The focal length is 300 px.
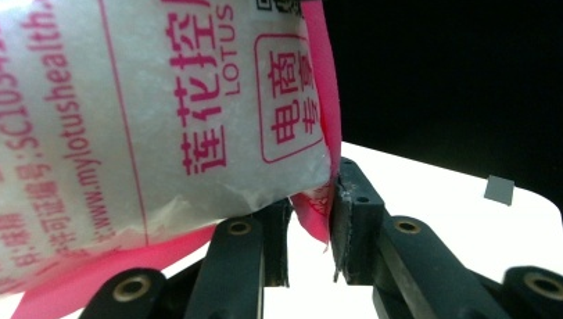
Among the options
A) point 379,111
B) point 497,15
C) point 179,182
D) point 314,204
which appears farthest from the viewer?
point 379,111

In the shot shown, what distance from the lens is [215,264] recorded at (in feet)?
0.20

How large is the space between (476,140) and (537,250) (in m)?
0.21

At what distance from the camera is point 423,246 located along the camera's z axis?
0.213 feet

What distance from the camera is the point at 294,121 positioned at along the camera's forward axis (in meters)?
0.07

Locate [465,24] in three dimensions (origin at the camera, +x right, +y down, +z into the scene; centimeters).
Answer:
(21.1, -15.6, 34.4)

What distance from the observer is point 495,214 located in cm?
23.0

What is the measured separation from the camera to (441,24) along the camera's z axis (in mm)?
354

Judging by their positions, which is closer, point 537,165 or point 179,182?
point 179,182

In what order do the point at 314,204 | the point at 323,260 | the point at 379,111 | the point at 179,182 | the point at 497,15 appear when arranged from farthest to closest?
the point at 379,111, the point at 497,15, the point at 323,260, the point at 314,204, the point at 179,182

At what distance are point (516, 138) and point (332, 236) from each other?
0.38 metres

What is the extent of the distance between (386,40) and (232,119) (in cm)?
38.5

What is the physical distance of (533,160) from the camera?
14.25 inches

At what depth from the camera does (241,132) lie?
0.217 feet

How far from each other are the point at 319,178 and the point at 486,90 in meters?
0.37

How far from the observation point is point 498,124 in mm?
363

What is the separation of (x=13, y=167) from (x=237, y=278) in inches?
1.69

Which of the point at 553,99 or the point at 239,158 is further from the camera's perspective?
the point at 553,99

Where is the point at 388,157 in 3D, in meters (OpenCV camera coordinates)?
(0.108, -0.002, 0.303)

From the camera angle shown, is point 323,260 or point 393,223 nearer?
point 393,223

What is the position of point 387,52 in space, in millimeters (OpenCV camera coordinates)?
(139, -141, 392)

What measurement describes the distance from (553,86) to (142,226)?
1.423 ft

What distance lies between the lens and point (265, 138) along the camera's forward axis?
2.73 inches
